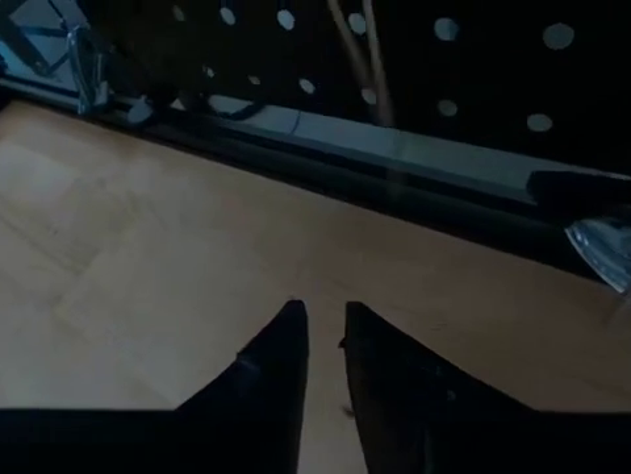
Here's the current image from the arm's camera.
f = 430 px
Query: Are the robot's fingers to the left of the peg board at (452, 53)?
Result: yes
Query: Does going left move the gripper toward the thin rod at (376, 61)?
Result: no
